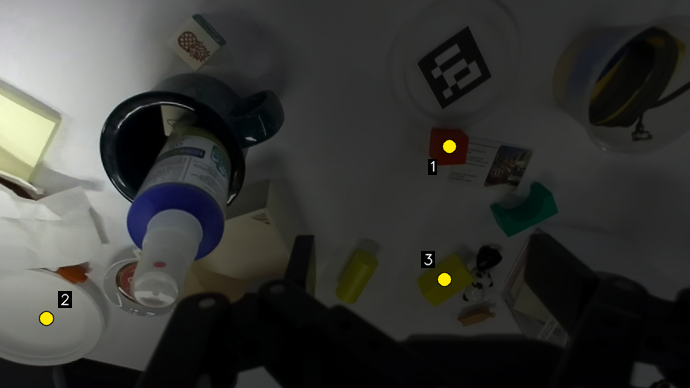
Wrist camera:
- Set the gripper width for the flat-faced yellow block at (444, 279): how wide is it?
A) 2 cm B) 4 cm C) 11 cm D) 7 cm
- B
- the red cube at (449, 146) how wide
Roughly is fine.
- 4 cm
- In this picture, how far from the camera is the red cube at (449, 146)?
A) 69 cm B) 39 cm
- B
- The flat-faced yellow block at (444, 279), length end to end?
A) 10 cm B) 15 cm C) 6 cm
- C
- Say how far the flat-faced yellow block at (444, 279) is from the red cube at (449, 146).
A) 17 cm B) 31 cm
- A
